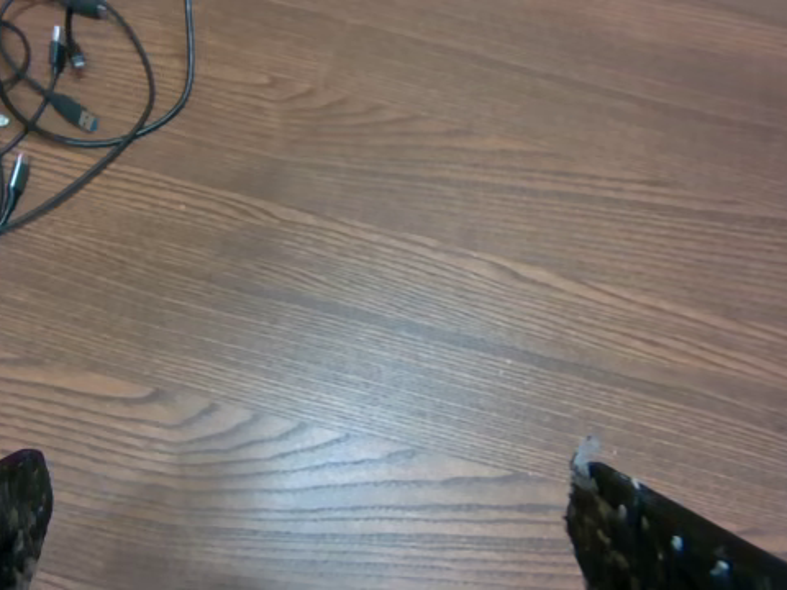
tool tip to the plug at (71,108): 42 centimetres.
